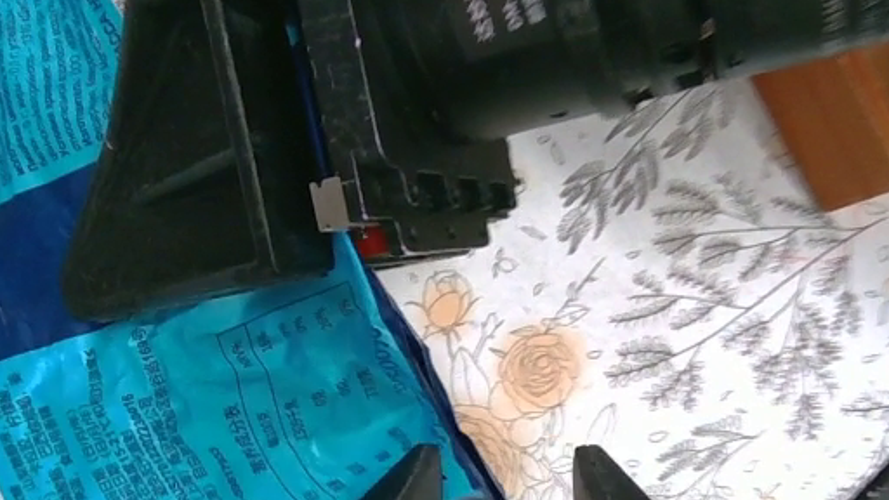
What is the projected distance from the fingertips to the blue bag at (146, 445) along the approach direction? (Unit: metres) approximately 0.019 m
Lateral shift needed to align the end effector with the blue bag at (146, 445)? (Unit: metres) left 0.089 m
